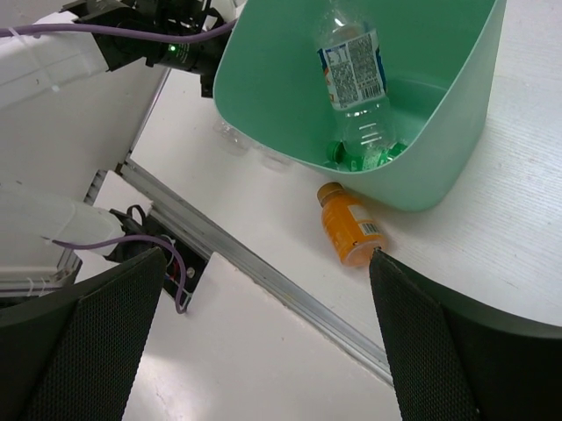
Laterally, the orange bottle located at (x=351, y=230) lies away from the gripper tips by 9.4 cm right.
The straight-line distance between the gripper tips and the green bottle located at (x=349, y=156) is 32.9 cm.
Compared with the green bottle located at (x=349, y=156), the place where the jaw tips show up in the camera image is lower.
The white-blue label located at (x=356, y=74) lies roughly 29.0 cm from the fingertips.
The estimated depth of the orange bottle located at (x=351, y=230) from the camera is 43.2 cm.
